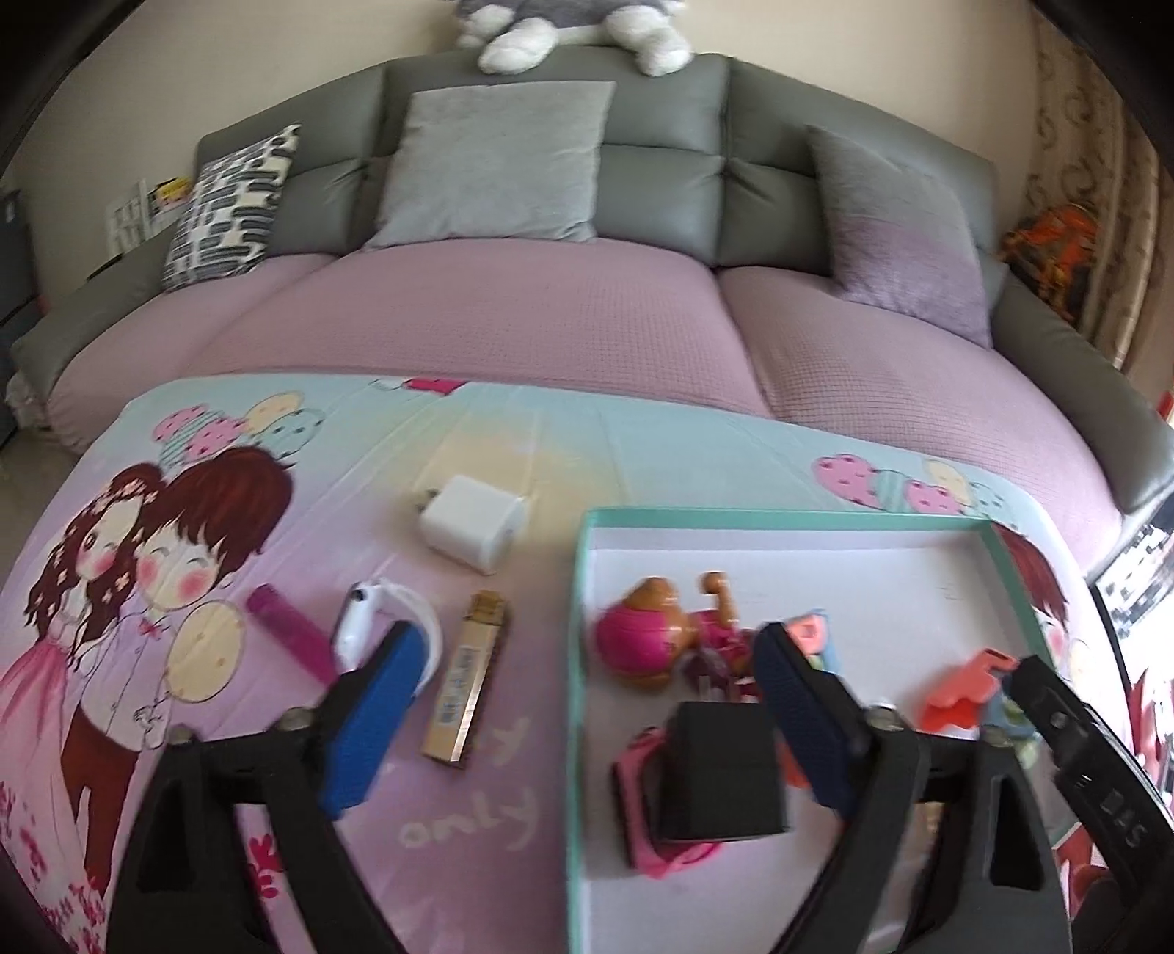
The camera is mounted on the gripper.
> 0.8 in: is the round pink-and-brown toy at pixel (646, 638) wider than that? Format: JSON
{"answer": true}
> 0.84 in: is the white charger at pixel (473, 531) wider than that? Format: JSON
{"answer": true}
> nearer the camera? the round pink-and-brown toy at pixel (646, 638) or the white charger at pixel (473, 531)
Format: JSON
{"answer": "round pink-and-brown toy"}
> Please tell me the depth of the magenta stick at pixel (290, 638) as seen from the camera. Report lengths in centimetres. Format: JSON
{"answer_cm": 18.4}
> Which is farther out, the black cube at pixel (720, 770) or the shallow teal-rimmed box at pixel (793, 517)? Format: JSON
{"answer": "shallow teal-rimmed box"}
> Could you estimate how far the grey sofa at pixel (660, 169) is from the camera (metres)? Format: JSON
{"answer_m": 0.685}
